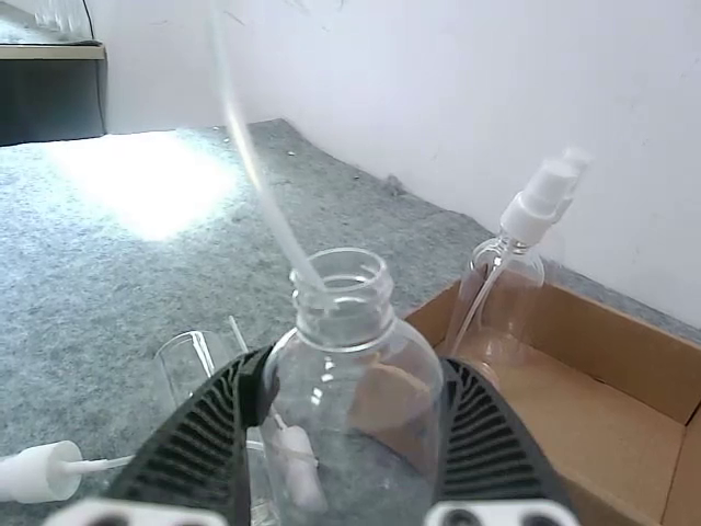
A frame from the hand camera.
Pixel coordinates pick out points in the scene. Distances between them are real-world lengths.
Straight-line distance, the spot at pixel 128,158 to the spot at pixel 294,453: 530mm.
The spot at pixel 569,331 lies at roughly 347mm from the camera.
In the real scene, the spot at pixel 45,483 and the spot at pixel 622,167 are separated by 489mm, point to point.
